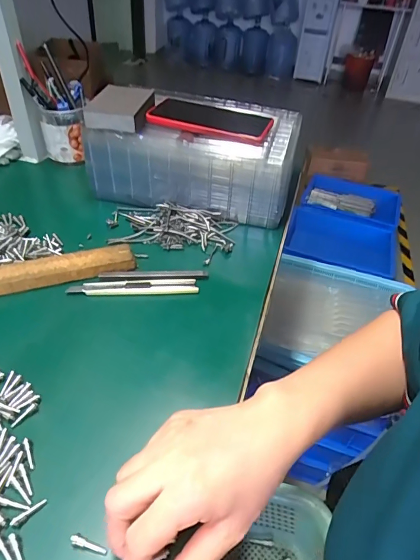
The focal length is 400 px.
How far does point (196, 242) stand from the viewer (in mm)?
511

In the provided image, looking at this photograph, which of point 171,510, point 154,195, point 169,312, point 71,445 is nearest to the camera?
point 171,510

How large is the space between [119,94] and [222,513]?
476 millimetres

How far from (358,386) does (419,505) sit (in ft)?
0.391

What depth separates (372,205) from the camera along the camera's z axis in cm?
171.4

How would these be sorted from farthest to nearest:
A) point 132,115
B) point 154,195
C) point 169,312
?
point 154,195, point 132,115, point 169,312

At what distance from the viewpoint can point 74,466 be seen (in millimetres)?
297

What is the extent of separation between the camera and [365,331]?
359 mm

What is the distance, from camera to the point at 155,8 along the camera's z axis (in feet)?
7.102

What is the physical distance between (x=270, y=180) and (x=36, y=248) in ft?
0.970

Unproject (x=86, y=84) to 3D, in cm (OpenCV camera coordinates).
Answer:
(-54.0, -85.1, 172.3)

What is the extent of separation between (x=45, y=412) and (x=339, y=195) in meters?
1.656

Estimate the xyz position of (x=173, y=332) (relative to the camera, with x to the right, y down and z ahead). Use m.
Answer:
(-0.038, 0.054, 0.405)

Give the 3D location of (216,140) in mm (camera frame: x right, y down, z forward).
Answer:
(8, -177, 501)

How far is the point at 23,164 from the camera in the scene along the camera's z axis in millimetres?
641

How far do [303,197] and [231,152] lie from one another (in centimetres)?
131.4

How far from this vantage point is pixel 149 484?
23.7cm

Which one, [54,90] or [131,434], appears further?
[54,90]

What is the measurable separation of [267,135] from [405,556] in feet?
1.514

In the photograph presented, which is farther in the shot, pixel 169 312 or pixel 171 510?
pixel 169 312

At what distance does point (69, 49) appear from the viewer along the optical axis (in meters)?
1.813

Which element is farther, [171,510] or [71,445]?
[71,445]

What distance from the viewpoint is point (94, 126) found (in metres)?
0.501
